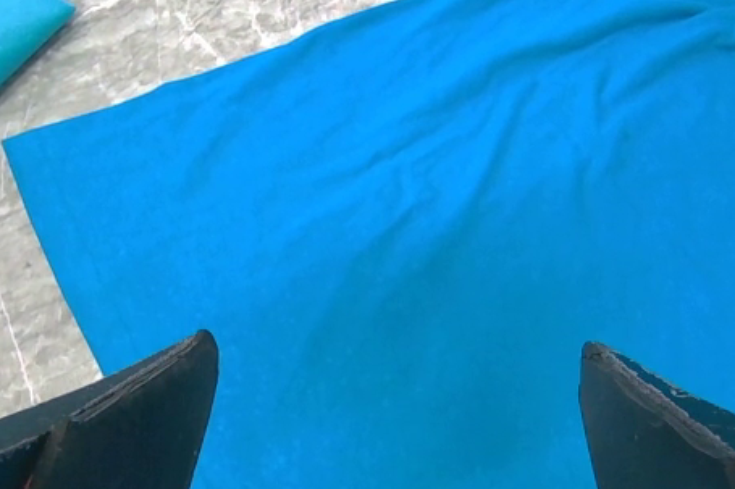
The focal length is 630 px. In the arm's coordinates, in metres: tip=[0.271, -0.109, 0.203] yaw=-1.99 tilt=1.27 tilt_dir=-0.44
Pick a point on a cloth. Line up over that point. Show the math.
Cloth: pixel (651, 137)
Where the gripper would land: (384, 453)
Error right in the image: about 0.162 m
Error up in the image: about 0.196 m
Image right, in the arm's axes = (cos(yaw), sin(yaw)) = (cos(-1.99), sin(-1.99)) = (-0.407, -0.913)
Image up, in the arm's axes = (-sin(yaw), cos(yaw)) = (0.913, -0.407)
Move = error right * image right + error up * image up = 0.162 * (-0.407, -0.913) + 0.196 * (0.913, -0.407) = (0.113, -0.228) m
New position = tip + move = (0.271, -0.109) + (0.113, -0.228) = (0.384, -0.337) m
Distance to move = sqrt(0.113^2 + (-0.228)^2) = 0.254 m
Lined up already (within 0.02 m)? 0.254 >= 0.02, so no
